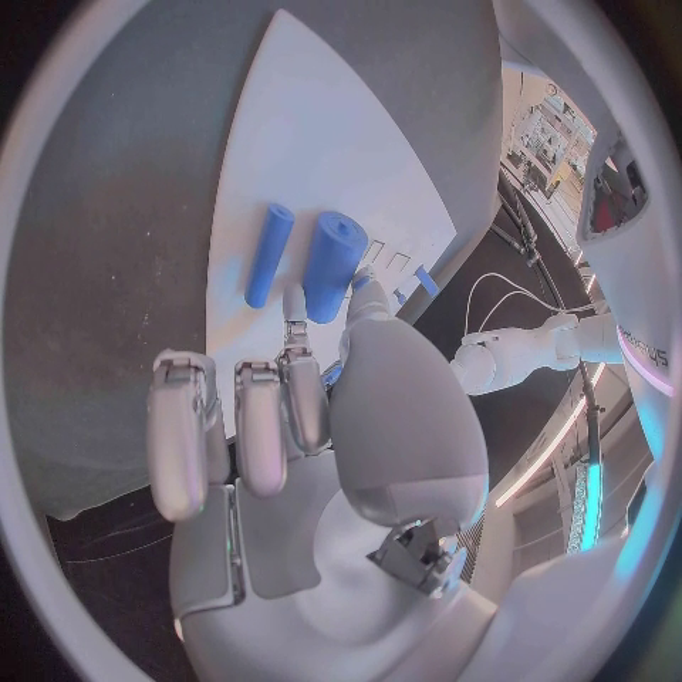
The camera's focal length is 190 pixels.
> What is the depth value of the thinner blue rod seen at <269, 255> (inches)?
Its depth is about 3.6 inches.
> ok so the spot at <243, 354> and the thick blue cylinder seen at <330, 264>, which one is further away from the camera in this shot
Farther: the spot at <243, 354>
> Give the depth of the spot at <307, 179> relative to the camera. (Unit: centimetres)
Maybe 9.0 centimetres.
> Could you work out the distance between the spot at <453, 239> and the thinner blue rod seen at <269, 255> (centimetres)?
I'd say 37.9 centimetres.
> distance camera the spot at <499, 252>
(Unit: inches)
21.1 inches, roughly.
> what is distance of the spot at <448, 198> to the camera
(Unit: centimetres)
The spot at <448, 198> sits about 19.9 centimetres away.
